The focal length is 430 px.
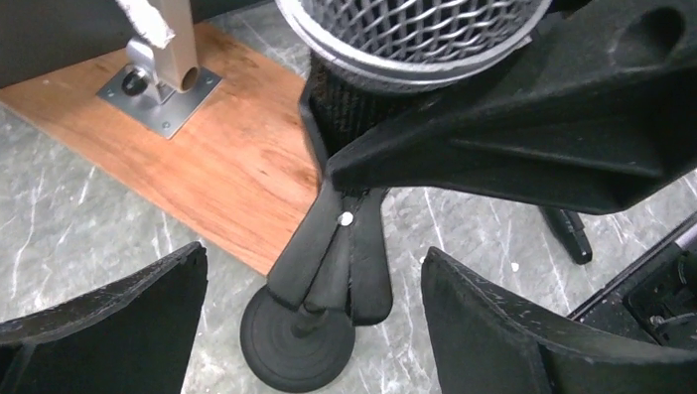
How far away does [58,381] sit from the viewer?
65mm

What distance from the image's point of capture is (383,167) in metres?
0.113

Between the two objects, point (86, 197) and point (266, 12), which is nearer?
point (86, 197)

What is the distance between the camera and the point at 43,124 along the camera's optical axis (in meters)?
0.437

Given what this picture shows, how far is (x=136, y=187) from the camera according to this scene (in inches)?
16.87

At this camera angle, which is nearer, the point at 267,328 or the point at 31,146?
the point at 267,328

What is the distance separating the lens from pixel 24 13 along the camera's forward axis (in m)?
0.360

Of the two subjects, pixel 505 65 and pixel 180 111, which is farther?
pixel 180 111

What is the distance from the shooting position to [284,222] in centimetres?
44.1

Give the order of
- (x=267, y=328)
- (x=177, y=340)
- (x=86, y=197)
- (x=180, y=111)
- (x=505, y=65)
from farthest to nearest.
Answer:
(x=180, y=111) → (x=86, y=197) → (x=267, y=328) → (x=177, y=340) → (x=505, y=65)

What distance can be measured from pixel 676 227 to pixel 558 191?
1.826 ft

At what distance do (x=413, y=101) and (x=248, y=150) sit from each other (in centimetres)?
38.6

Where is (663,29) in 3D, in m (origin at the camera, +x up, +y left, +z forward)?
(0.025, -0.048, 0.066)

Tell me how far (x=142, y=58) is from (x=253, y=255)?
0.732 ft

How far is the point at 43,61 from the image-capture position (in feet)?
1.424

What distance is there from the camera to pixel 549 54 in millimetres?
78

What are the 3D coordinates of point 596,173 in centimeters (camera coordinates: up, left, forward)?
(0.6, -6.6, 11.6)

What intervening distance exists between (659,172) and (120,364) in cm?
12.4

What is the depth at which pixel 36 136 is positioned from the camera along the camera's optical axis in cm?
44.3

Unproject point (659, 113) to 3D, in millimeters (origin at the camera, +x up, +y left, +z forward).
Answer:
(18, -68, 96)

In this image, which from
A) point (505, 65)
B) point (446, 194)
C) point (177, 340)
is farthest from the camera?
point (446, 194)

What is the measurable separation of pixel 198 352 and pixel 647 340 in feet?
1.553

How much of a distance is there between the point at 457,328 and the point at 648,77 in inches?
2.66
